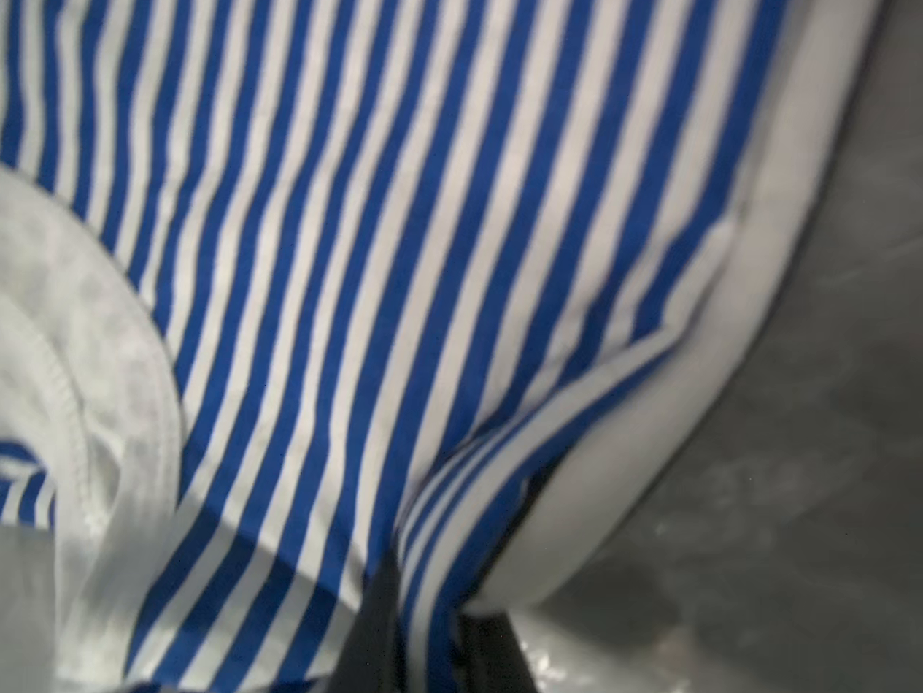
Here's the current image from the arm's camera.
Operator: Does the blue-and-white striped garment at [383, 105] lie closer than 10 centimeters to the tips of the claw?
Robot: Yes.
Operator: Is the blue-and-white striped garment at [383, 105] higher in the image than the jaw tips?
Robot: Yes.
